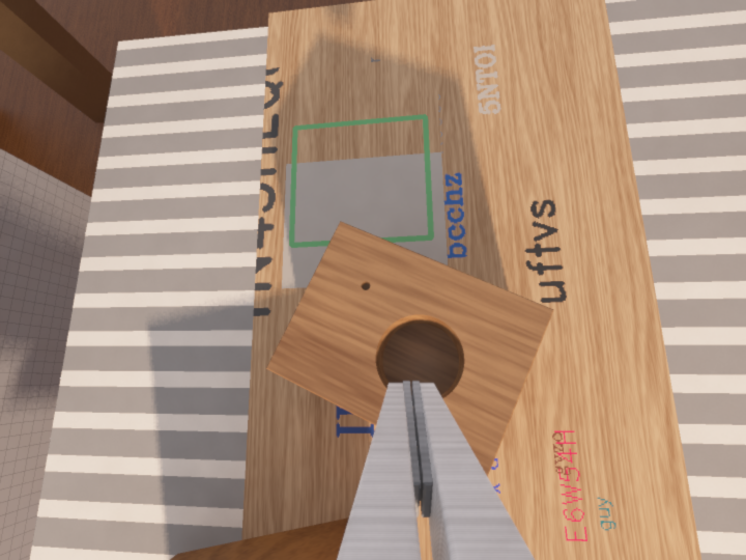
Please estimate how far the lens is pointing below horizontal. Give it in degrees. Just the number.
75
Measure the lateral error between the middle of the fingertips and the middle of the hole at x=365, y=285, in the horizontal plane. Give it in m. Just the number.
0.05
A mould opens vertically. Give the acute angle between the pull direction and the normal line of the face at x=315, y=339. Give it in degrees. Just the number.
0
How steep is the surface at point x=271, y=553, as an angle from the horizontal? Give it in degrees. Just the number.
90
